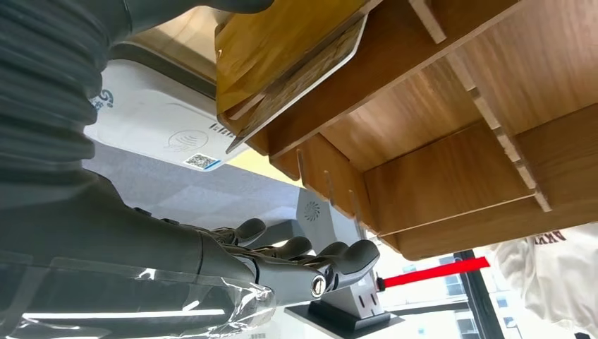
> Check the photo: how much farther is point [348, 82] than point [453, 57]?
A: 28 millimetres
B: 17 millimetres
A
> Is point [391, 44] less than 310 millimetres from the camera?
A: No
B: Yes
B
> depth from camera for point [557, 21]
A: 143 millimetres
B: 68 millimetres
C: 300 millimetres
A
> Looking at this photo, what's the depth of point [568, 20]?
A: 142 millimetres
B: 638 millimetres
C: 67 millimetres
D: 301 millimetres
A
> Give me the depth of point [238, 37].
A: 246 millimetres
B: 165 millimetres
B
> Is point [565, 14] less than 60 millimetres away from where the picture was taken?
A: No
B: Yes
A
